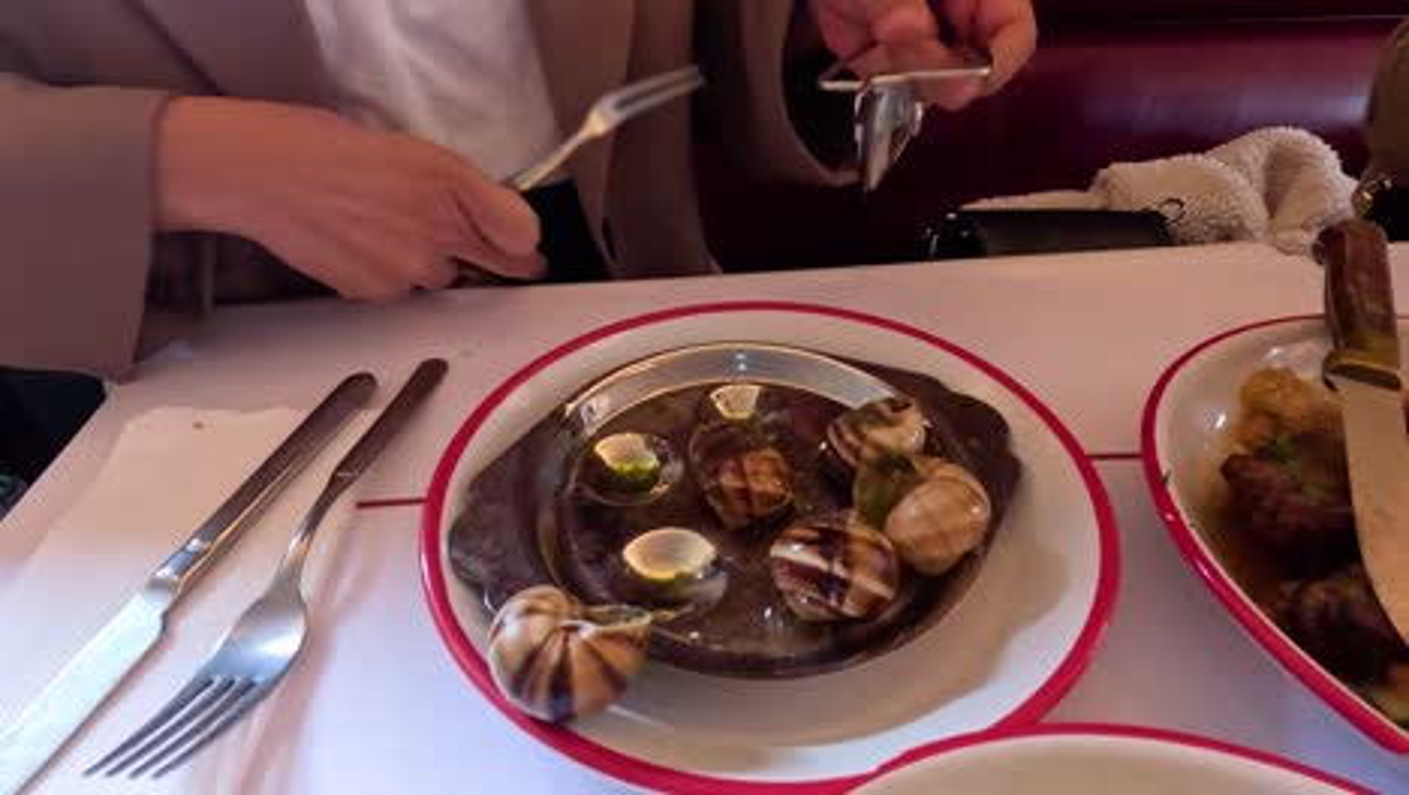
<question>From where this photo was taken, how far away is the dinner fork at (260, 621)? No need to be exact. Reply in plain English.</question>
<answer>Somewhere near 0.59 metres.</answer>
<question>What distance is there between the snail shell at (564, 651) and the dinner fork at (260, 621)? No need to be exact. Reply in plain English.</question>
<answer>Straight line: 0.12 metres.</answer>
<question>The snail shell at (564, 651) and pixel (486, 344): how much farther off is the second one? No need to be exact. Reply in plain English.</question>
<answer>The gap is 0.20 metres.</answer>
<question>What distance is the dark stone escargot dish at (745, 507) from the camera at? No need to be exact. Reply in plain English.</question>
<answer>Roughly 0.61 metres from the viewpoint.</answer>
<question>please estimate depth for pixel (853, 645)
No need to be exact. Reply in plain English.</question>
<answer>Looks like 0.57 metres.</answer>
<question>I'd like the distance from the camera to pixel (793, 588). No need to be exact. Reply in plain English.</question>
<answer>Approximately 0.57 metres.</answer>
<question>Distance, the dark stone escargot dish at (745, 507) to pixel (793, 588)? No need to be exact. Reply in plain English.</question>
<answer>Roughly 0.04 metres in a straight line.</answer>
